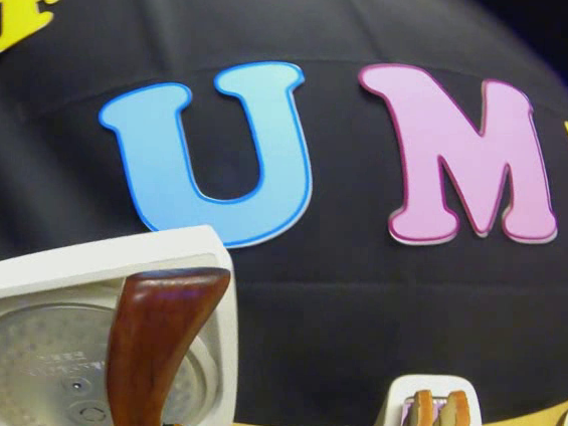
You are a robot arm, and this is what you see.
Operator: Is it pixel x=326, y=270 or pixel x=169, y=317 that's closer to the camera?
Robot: Pixel x=169, y=317
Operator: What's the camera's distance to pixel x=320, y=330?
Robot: 0.521 m
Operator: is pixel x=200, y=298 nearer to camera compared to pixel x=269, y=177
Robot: Yes
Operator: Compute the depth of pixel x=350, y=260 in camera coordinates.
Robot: 0.508 m
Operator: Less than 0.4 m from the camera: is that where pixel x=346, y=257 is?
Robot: No
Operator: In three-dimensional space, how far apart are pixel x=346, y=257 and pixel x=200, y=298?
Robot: 0.448 m
